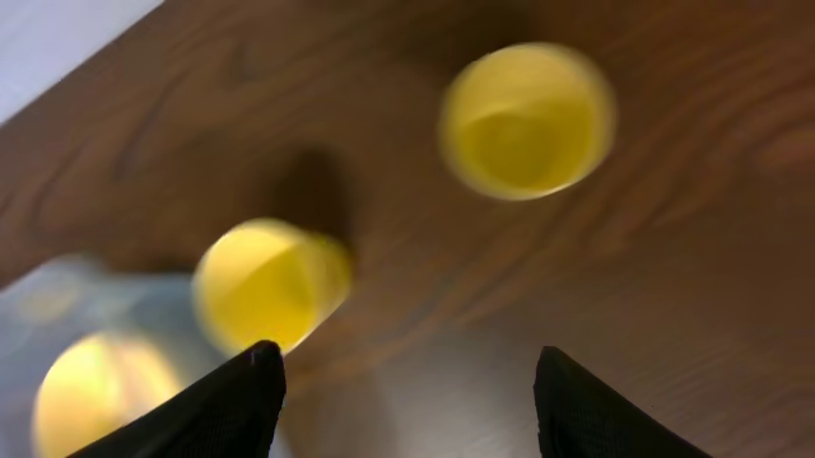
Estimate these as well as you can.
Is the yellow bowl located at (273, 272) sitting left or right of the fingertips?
left
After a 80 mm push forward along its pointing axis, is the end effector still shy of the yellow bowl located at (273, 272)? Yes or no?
yes
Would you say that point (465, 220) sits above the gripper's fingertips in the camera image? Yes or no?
yes
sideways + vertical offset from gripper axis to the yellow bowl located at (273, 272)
left 91 mm, down 75 mm
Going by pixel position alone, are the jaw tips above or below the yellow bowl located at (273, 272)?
below
